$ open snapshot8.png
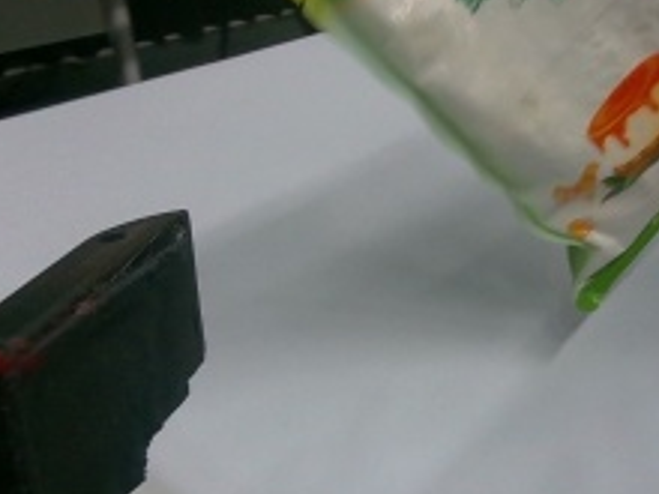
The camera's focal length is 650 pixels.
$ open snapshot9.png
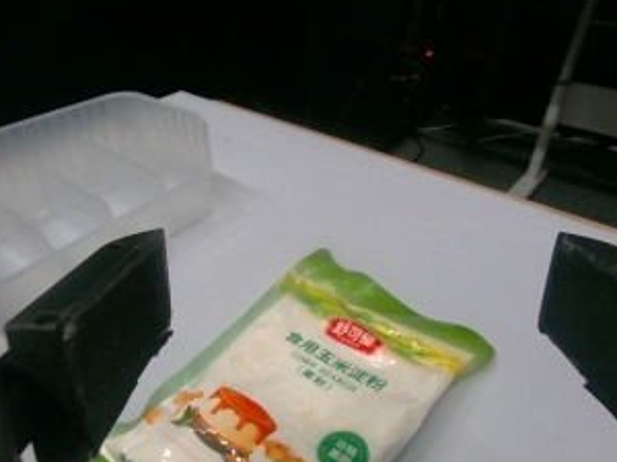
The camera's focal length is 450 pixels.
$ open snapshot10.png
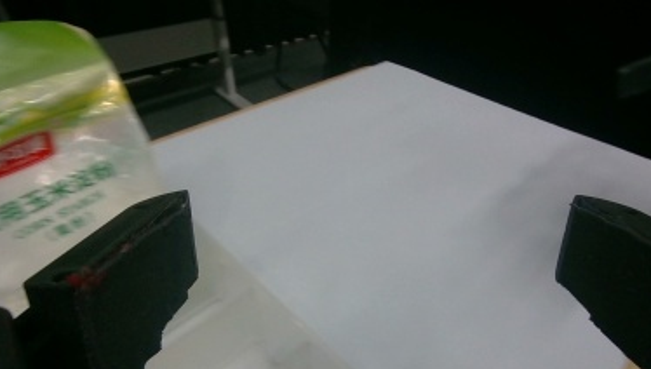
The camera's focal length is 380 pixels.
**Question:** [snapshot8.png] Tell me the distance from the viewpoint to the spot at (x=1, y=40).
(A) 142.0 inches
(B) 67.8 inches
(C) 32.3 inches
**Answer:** B

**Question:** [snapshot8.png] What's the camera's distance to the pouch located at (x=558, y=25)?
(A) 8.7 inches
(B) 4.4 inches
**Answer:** A

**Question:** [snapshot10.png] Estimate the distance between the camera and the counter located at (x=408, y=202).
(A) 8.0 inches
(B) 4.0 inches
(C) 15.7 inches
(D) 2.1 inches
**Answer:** C

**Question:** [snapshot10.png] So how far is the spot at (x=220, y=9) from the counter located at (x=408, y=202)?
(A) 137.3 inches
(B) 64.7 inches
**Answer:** B

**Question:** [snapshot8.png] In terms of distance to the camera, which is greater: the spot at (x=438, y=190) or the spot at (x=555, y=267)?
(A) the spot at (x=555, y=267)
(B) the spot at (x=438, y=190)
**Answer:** B

